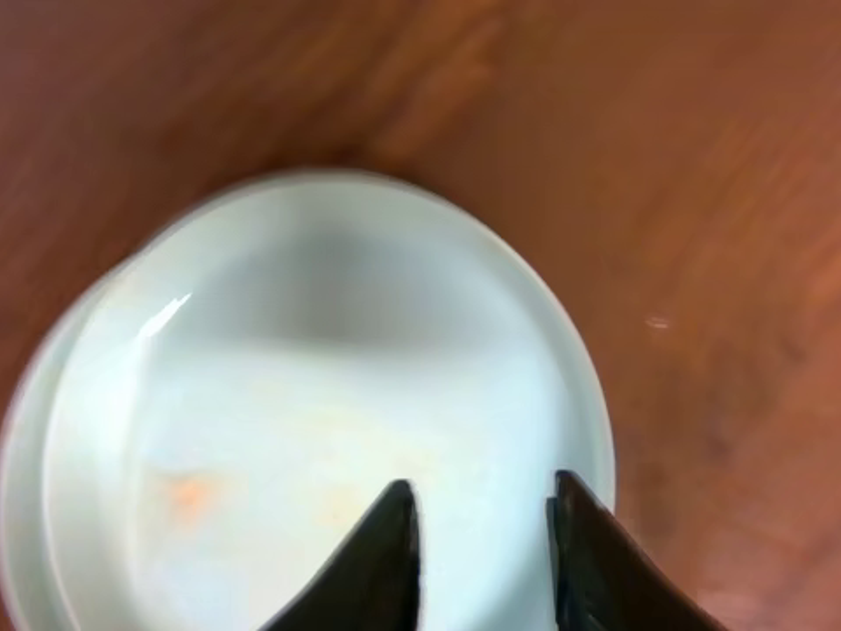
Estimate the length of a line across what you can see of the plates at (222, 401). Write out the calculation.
Physical size ~ 21.5 cm
Edges: (13, 401), (603, 401)
Apparent size = 603 - 13 = 590 px
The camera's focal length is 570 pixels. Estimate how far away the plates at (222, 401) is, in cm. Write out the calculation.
Depth = focal length * physical size / apparent size = 570 * 21.5 / 590 = 20.8 cm
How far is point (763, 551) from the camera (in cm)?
22.2
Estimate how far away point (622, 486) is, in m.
0.223
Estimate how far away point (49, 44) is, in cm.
23.9
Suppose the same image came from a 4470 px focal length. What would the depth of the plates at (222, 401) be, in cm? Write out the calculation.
Depth = focal length * physical size / apparent size = 4470 * 21.5 / 590 = 162.9 cm
